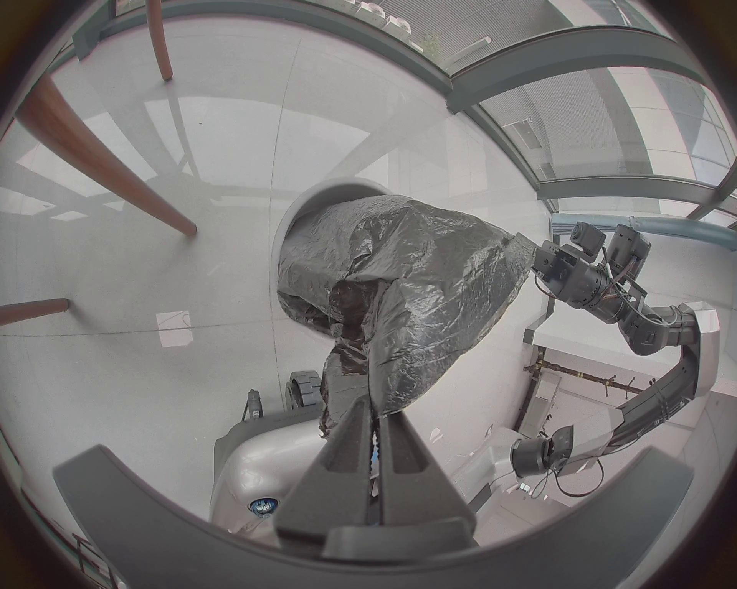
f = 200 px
the spot at (280, 150) depth estimate ... 358 mm
the spot at (239, 267) camera distance ... 360 mm
closest to lens, the spot at (494, 462) or the spot at (539, 390) ... the spot at (494, 462)
camera-to-spot at (190, 242) distance ... 298 mm
closer: the spot at (319, 134) or the spot at (201, 372) ... the spot at (201, 372)
